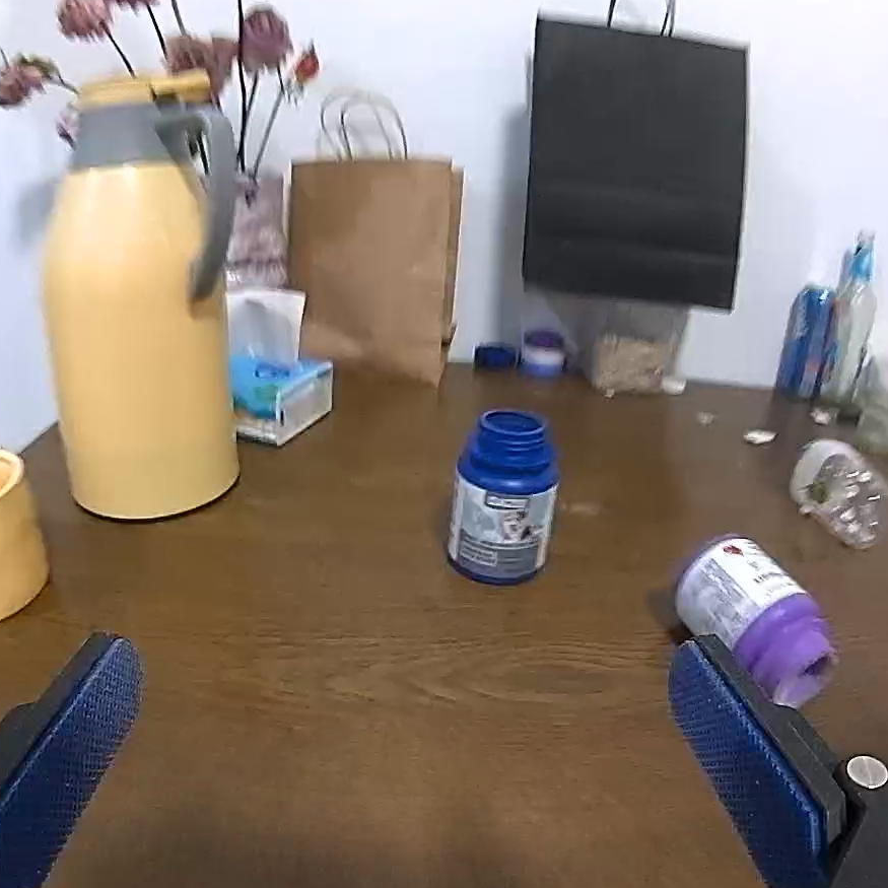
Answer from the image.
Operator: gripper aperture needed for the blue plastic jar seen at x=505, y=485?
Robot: around 6.1 cm
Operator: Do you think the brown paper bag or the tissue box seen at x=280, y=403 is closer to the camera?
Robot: the tissue box
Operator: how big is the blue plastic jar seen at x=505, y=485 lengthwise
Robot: around 10.7 cm
